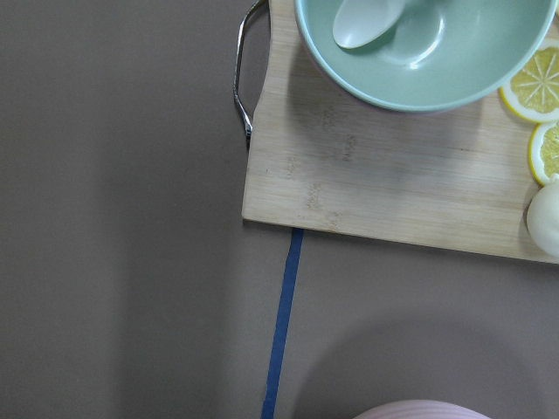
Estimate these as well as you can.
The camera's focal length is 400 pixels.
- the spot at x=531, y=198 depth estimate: 11.5 inches
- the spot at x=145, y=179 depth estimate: 12.4 inches
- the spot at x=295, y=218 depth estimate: 11.8 inches
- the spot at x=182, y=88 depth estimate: 12.1 inches
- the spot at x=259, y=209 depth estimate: 11.8 inches
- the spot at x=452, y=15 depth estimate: 10.1 inches
